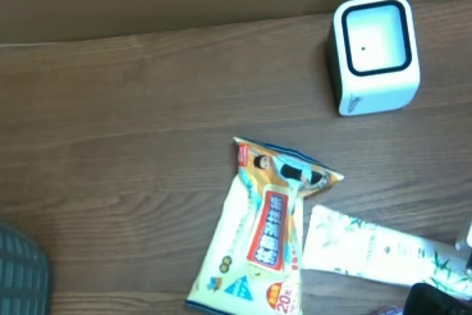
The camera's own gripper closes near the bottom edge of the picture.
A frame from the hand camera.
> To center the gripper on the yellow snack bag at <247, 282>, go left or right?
right
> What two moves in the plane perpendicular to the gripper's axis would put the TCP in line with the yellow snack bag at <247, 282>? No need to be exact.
79 mm right, 255 mm down
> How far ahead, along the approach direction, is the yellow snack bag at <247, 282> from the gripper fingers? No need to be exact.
287 mm
